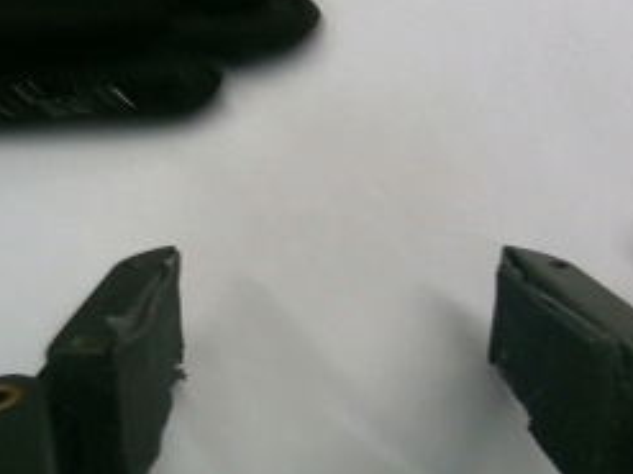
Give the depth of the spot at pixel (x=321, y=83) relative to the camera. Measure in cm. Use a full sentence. By my estimate, the spot at pixel (x=321, y=83) is 15 cm from the camera.
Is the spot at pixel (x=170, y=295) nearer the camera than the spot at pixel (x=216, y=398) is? Yep.
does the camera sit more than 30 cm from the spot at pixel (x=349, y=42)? Nope.
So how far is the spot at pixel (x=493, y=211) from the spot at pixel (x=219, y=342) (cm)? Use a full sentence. The distance from the spot at pixel (x=493, y=211) to the spot at pixel (x=219, y=342) is 7 cm.
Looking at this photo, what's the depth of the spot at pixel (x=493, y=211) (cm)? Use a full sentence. The distance from the camera to the spot at pixel (x=493, y=211) is 13 cm.
